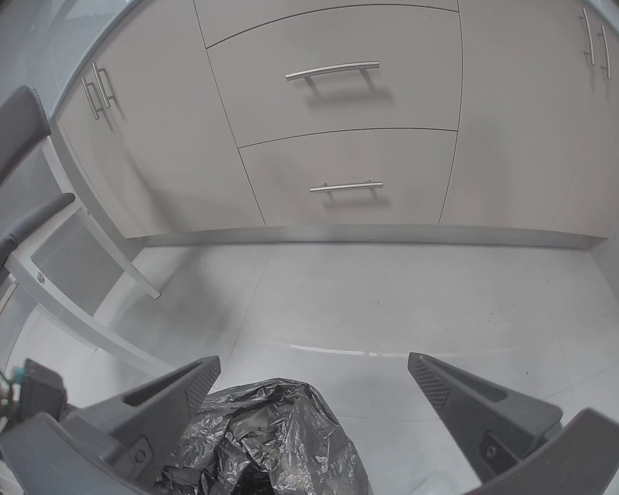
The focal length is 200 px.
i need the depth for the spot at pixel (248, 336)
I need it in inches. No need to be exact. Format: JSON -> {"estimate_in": 17}
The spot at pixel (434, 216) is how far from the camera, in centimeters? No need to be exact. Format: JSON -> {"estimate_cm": 43}
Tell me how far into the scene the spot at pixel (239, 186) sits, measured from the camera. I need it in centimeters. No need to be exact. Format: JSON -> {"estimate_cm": 48}
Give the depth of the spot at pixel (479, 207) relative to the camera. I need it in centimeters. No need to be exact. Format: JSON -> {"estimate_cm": 38}
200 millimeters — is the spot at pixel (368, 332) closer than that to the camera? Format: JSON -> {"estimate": false}
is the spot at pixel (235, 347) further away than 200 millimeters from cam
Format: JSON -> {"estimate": true}
